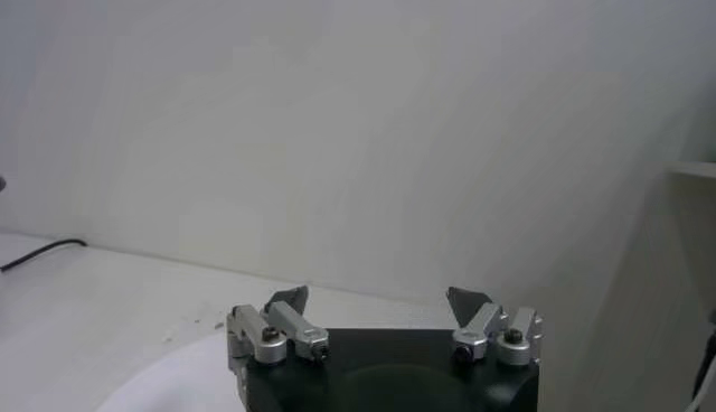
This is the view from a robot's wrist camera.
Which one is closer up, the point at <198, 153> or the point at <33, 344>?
the point at <33, 344>
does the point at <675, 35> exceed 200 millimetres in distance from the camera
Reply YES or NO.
YES
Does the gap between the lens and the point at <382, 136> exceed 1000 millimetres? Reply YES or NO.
NO
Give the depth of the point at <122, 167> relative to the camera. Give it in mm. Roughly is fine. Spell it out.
five hundred eighty-one millimetres
